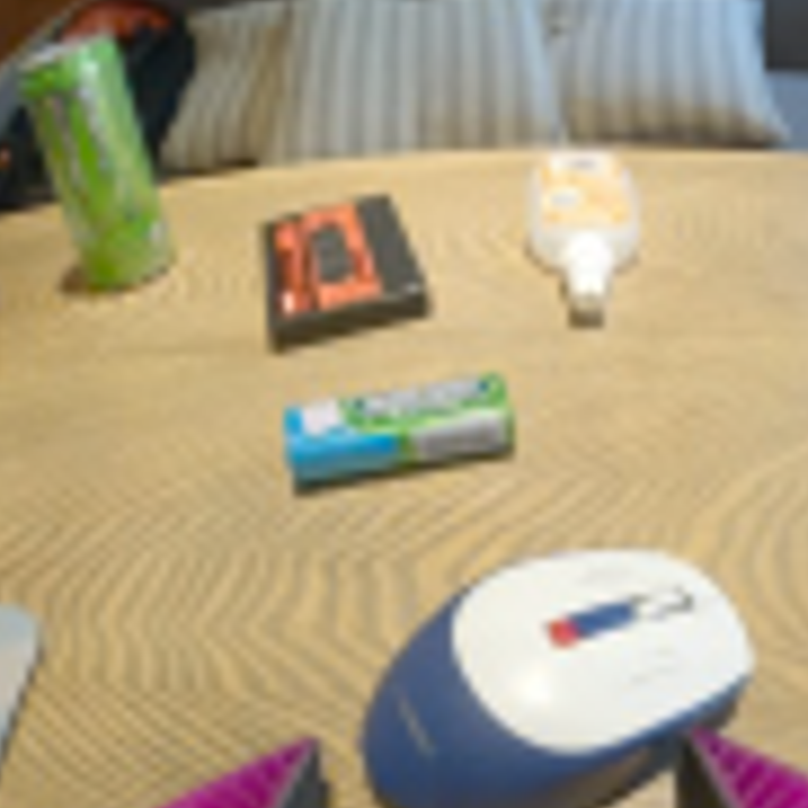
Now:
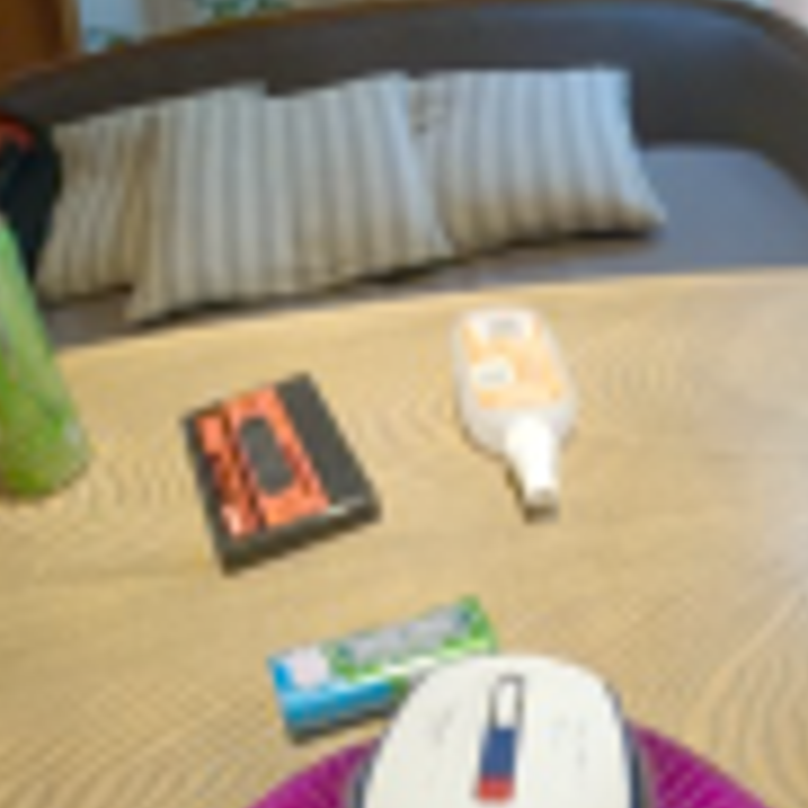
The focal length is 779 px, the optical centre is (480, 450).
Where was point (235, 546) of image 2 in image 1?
[285, 323]
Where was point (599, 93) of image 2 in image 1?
[731, 15]
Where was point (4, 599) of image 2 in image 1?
[64, 371]
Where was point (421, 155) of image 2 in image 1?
[551, 57]
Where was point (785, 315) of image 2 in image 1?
out of view
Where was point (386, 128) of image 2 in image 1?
[518, 30]
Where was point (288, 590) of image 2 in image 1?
[328, 366]
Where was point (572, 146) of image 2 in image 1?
[700, 61]
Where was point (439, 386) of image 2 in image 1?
[514, 215]
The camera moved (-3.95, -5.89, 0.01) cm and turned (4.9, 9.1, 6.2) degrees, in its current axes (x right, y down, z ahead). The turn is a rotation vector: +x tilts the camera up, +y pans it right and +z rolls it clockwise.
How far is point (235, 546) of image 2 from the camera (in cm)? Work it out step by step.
Same point in image 1: (285, 323)
Lens distortion: too large to triangulate
Depth: about 33.3 cm
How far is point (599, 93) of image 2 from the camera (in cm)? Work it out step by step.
Same point in image 1: (731, 15)
Lens distortion: too large to triangulate
Depth: about 119.0 cm
